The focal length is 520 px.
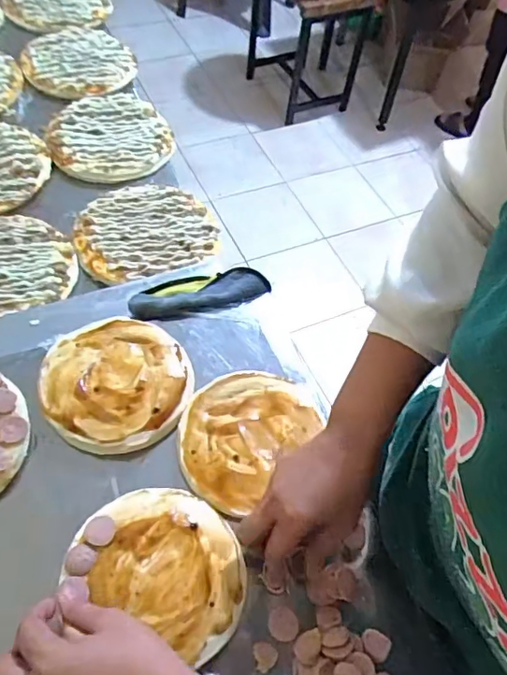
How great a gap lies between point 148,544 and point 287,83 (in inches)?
97.59

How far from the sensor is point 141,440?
0.505 meters

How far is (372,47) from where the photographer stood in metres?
2.507

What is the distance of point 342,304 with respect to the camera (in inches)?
72.32

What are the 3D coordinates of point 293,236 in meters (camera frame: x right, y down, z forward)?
(0.142, -0.360, 1.867)

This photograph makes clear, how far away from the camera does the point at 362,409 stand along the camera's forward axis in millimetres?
414

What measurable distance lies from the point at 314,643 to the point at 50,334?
1.408 feet

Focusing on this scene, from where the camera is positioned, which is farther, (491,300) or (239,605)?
(239,605)

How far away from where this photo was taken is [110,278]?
0.712 meters

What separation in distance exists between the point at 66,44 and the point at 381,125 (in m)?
1.692

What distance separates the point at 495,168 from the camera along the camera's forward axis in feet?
1.212

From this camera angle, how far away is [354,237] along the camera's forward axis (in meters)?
1.906

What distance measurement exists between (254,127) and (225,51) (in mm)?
638

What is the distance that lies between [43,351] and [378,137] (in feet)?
6.975

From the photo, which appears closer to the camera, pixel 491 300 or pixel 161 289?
pixel 491 300

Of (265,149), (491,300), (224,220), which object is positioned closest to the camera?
(491,300)

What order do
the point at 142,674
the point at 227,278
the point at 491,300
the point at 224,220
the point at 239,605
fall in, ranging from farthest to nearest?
1. the point at 224,220
2. the point at 227,278
3. the point at 239,605
4. the point at 142,674
5. the point at 491,300

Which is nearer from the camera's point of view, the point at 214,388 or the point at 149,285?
the point at 214,388

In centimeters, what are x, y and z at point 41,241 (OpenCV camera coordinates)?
(-29.7, -13.4, 73.0)

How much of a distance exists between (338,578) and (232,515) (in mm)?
107

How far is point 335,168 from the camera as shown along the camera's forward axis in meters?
2.118

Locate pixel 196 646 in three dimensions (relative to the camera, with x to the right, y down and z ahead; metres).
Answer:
(-0.045, 0.247, 0.416)

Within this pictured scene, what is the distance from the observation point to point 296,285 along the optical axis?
1.835 meters
